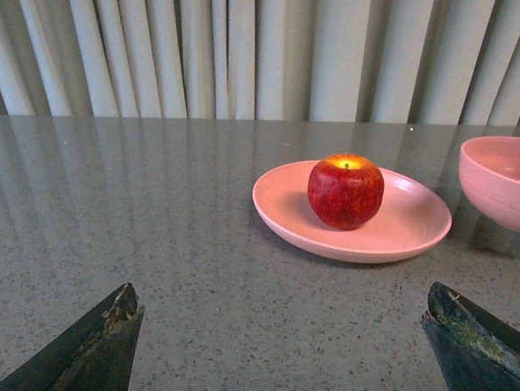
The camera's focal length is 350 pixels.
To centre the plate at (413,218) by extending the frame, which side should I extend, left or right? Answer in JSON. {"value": "right"}
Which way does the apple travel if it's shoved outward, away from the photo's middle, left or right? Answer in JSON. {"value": "right"}
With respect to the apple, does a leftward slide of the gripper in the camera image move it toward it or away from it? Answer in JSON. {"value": "away from it"}
